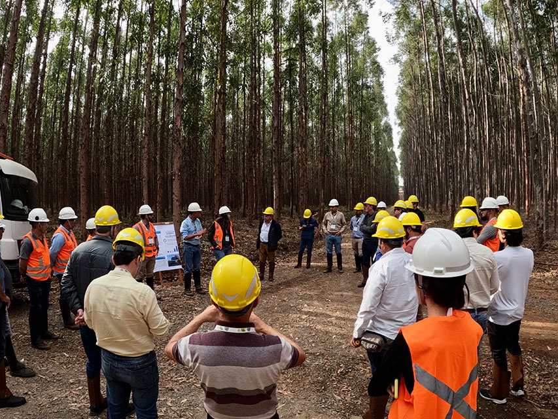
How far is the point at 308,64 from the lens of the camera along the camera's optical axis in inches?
912

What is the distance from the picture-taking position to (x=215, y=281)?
5.47ft

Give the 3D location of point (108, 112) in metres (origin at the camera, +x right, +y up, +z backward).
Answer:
(-8.63, 4.92, -18.45)

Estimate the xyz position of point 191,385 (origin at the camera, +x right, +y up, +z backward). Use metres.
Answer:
(-1.03, -2.05, -4.32)

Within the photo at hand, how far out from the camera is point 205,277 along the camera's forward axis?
1006cm

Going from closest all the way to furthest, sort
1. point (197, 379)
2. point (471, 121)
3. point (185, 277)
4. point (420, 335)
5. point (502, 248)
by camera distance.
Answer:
1. point (420, 335)
2. point (197, 379)
3. point (502, 248)
4. point (185, 277)
5. point (471, 121)

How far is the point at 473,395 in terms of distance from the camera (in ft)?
5.18

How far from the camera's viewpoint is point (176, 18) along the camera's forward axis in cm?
1574

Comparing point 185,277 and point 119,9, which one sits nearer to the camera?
point 185,277

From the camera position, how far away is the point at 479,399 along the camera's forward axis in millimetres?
3970

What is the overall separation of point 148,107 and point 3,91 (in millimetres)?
4303

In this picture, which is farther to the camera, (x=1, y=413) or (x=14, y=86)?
(x=14, y=86)

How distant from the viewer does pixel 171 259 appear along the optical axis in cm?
889

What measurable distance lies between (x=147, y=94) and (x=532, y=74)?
11982 millimetres

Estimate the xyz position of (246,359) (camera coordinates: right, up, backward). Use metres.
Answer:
(-0.15, -0.68, -1.70)

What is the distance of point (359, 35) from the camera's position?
1030 inches

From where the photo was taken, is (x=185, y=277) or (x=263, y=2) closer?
(x=185, y=277)

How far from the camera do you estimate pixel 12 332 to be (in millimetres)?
5753

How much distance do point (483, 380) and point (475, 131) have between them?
647 inches

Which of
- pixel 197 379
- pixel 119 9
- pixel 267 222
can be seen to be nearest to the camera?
pixel 197 379

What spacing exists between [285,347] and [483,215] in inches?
187

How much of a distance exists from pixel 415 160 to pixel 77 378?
148 feet

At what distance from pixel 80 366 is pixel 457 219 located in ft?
16.2
